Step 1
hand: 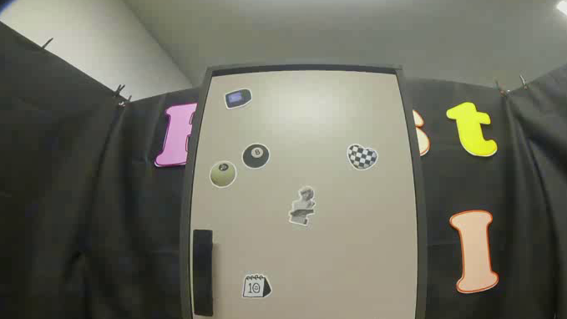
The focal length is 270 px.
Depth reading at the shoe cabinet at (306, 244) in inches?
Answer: 14.5
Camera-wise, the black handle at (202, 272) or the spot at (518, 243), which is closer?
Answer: black handle at (202, 272)
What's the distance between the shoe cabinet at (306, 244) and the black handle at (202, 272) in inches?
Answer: 6.3
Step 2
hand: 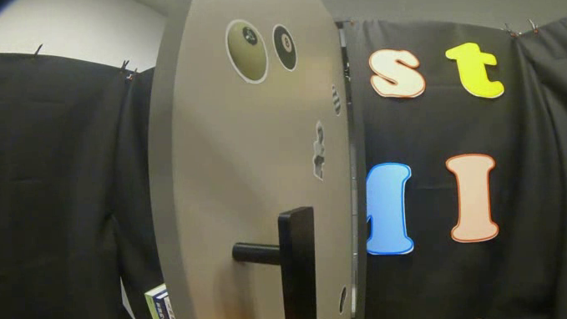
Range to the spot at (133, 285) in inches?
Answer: 30.5
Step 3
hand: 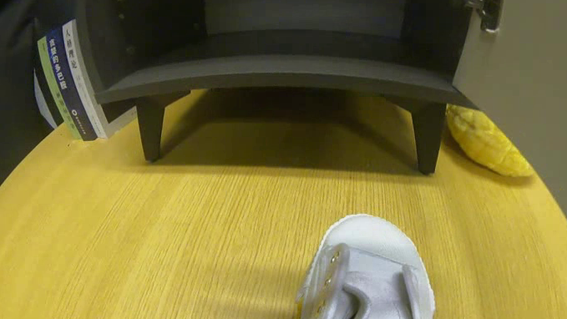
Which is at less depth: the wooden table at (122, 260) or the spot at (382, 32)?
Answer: wooden table at (122, 260)
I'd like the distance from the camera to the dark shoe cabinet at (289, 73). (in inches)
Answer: 7.8
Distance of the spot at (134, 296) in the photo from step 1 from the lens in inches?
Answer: 27.8
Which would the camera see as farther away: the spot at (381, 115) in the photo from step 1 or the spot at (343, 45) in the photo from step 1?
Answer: spot at (343, 45) in the photo from step 1
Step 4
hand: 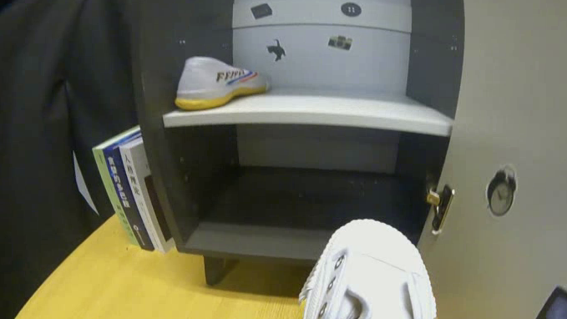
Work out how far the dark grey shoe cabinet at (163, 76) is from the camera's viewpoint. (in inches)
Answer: 12.0
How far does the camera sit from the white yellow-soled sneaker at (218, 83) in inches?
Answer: 12.2
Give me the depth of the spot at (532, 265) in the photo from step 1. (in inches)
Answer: 23.4
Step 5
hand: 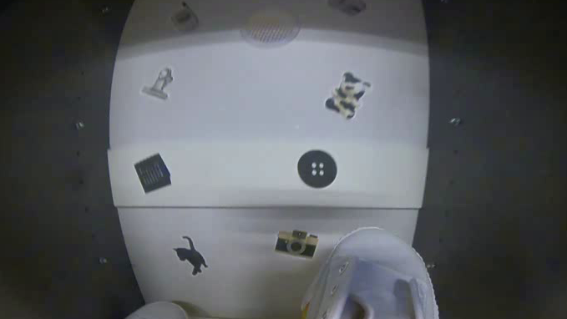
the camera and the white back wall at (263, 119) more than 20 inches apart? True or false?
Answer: False.
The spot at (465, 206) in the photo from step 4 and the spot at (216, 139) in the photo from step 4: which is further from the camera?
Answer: spot at (216, 139) in the photo from step 4
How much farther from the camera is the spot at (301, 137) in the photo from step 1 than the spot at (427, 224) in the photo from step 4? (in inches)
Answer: 5.7
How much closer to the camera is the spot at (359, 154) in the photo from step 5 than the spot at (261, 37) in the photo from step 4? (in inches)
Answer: 9.3
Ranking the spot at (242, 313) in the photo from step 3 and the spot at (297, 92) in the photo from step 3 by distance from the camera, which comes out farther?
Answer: spot at (297, 92) in the photo from step 3
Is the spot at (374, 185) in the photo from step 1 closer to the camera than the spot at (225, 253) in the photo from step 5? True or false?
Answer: False.
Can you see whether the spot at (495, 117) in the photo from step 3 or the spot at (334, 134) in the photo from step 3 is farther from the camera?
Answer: spot at (334, 134) in the photo from step 3
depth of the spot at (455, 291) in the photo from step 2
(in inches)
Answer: 26.8
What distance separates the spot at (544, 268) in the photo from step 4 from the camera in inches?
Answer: 3.9
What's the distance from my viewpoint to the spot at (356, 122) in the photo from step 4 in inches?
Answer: 11.1
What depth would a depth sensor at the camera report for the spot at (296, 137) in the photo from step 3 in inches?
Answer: 13.0
